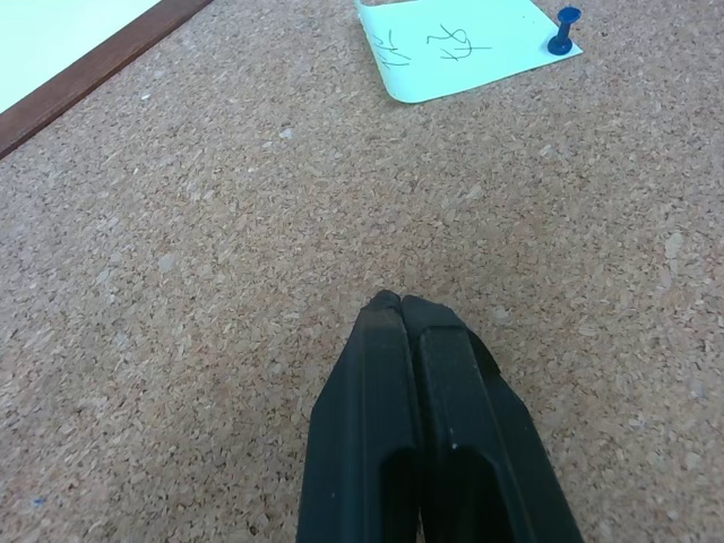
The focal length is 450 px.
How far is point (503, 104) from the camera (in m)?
0.137
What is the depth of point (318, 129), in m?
0.139
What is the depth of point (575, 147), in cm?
12.6
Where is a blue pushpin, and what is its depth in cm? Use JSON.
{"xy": [559, 45], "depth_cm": 14.4}
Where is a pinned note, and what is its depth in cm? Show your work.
Location: (436, 48)
Edge pixels: (372, 51), (580, 51)
Apparent size = 580 − 372 = 208 px
True size ≈ 7.0 cm
Depth = focal length × true size ÷ apparent size = 450 × 7.0 ÷ 208 = 15.1 cm
